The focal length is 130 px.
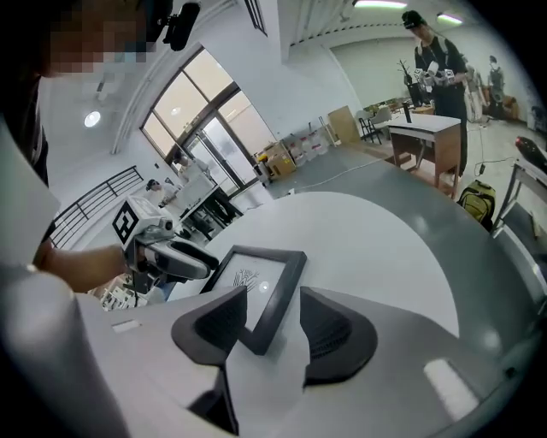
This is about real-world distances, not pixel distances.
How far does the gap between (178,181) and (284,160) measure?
3890mm

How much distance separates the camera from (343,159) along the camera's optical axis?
1833 millimetres

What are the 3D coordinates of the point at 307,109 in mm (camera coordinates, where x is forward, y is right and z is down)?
(2531, 866, -2756)

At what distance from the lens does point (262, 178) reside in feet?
9.85

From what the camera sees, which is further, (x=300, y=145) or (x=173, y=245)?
(x=300, y=145)

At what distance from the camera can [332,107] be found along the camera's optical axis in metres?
2.40

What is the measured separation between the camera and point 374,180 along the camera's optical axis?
1075 mm

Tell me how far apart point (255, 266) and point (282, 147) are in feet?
10.38

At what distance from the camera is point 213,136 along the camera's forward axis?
10.635 feet

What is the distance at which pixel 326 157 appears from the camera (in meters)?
2.30

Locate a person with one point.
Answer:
(434, 51)

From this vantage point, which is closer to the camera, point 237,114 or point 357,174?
point 357,174

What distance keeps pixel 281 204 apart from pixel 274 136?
3.54 meters

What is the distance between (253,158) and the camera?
11.865 feet

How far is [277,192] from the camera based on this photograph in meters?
2.36

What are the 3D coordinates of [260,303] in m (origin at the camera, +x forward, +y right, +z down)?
(0.130, -0.013, 0.090)

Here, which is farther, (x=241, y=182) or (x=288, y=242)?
(x=241, y=182)

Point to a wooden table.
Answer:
[423, 138]

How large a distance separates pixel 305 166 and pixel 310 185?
1.06 metres
